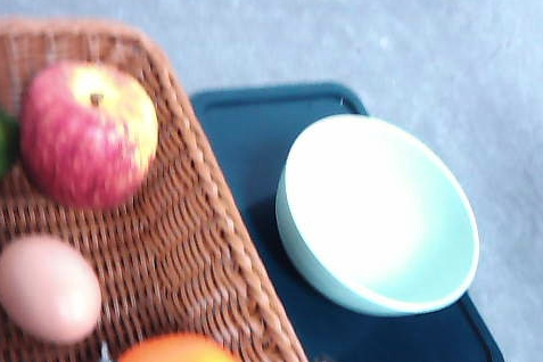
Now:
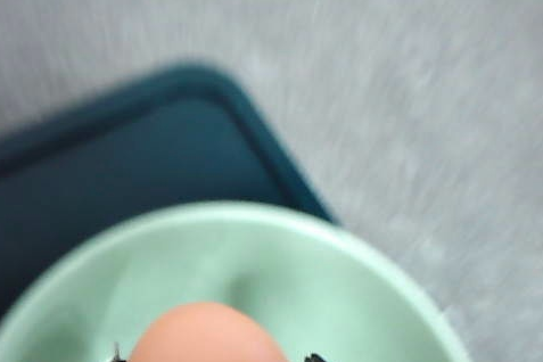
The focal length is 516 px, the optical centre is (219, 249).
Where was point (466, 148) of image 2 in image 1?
[459, 166]
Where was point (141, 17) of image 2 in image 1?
[312, 62]
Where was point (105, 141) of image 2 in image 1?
[296, 108]
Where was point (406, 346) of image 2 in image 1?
[442, 202]
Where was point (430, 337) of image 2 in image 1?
[455, 195]
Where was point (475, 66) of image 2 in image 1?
[466, 133]
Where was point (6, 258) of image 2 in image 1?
[251, 142]
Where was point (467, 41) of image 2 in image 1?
[463, 121]
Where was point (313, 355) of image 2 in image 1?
on the gripper
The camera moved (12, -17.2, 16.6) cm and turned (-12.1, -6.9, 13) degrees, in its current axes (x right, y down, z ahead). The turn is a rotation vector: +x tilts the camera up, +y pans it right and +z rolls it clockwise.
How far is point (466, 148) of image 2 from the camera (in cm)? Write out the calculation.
In image 1: (459, 166)
Lens distortion: small
Corrected for the turn = (459, 166) rotated by (12.1, 6.9, -13) degrees = (518, -30)
Disparity in y = -30 − 148 = -178 px
Pixels from centre = -30 − 249 = -279 px
Depth = (focal length × move down − pixels from centre × move ahead) ÷ disparity = (516 × (-17.2) − (-279) × 16.6) ÷ (-178) = (-8875.2 − (-4631.4)) ÷ (-178) = -4243.8 ÷ (-178) = 23.8 cm
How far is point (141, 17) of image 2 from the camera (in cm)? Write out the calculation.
In image 1: (312, 62)
Lens distortion: small
Corrected for the turn = (312, 62) rotated by (12.1, 6.9, -13) degrees = (327, -107)
Disparity in x = 327 − 141 = 186 px
Pixels from centre = 327 − 219 = 108 px
Depth = (focal length × move right − pixels from centre × move ahead) ÷ disparity = (516 × 12 − 108 × 16.6) ÷ 186 = (6192 − 1792.8) ÷ 186 = 4399.2 ÷ 186 = 23.7 cm
